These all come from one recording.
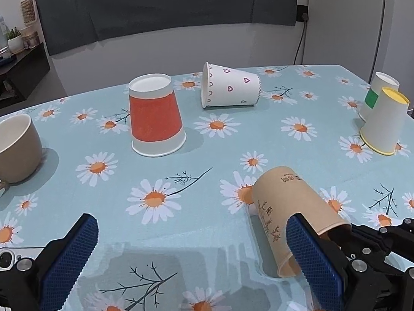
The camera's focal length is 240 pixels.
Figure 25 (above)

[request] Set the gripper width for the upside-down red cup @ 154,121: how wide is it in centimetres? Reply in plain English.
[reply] The breadth of the upside-down red cup @ 154,121 is about 7 cm.
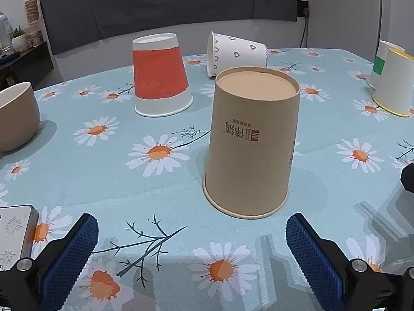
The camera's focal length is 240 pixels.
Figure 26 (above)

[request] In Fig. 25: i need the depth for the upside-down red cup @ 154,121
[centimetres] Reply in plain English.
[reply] The distance between the lens and the upside-down red cup @ 154,121 is 28 cm.
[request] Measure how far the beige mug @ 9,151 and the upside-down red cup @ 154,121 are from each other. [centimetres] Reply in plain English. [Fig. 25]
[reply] The real-world distance between the beige mug @ 9,151 and the upside-down red cup @ 154,121 is approximately 20 cm.
